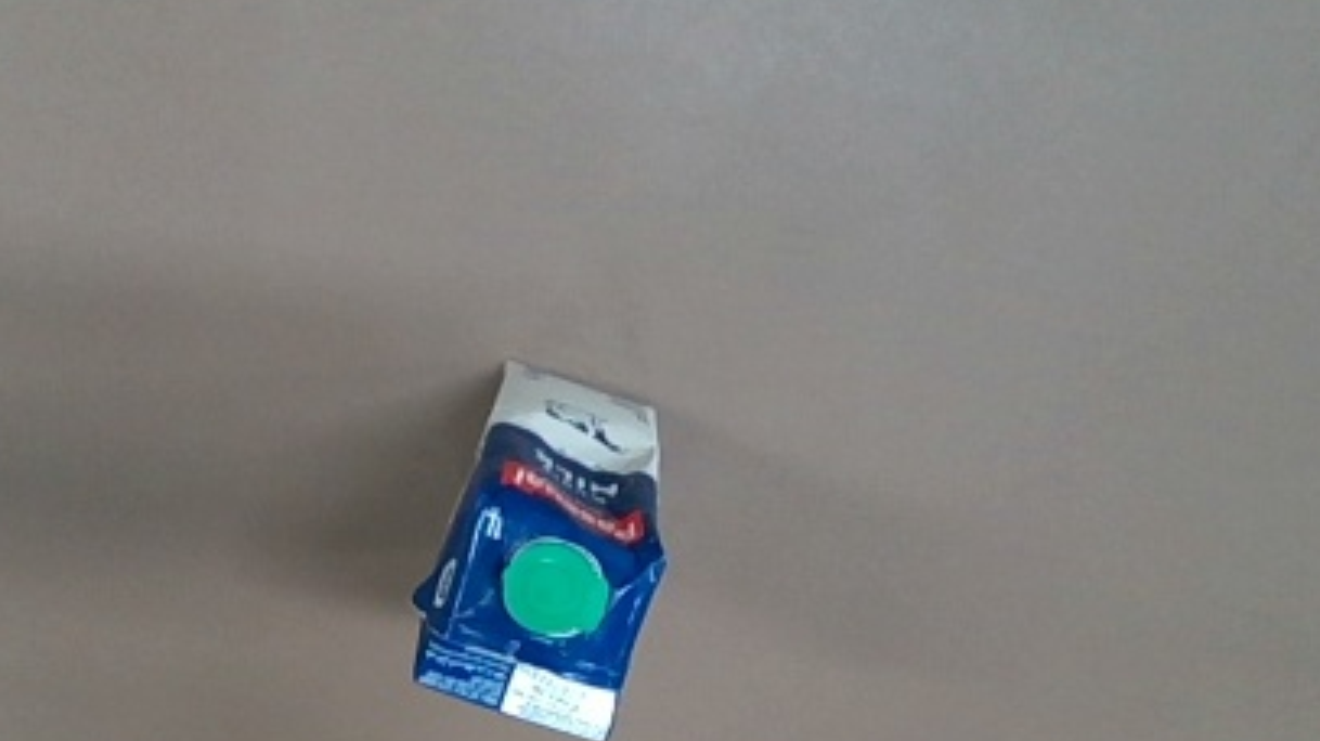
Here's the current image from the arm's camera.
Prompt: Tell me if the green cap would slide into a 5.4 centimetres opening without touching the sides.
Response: Yes

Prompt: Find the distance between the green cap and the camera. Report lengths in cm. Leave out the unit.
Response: 41.6

